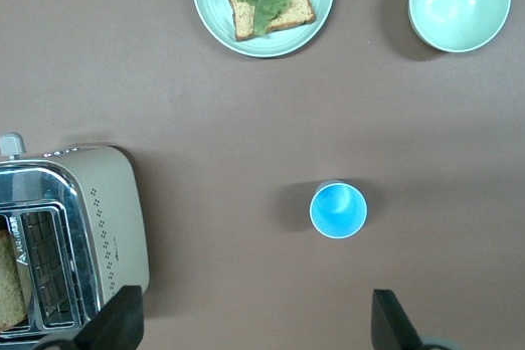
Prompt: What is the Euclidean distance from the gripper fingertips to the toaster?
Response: 35.3cm in a straight line.

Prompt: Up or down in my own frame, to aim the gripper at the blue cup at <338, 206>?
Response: It's down in the gripper's frame.

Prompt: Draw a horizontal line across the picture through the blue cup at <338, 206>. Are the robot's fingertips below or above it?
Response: The robot's fingertips appear below the blue cup at <338, 206> in the picture.

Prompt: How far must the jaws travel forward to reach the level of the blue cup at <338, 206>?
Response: That'd be 43.6cm.

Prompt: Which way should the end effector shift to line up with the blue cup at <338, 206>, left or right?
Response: Right, that's it.

